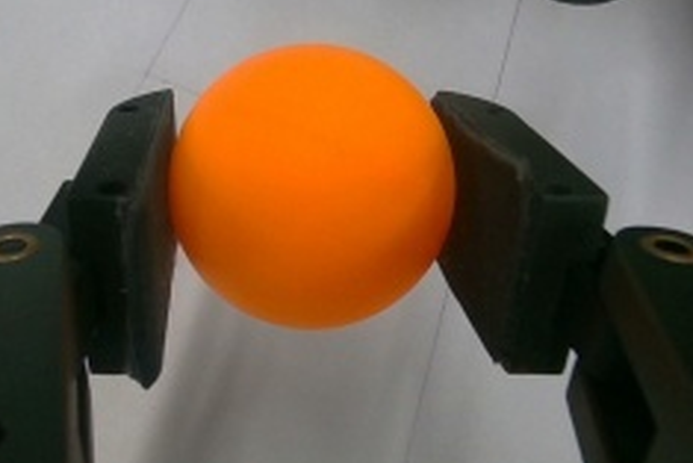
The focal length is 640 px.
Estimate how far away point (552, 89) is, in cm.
19.0
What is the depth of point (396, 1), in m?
0.196
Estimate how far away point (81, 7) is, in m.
0.177
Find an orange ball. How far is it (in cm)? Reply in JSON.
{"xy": [311, 163], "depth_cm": 7.1}
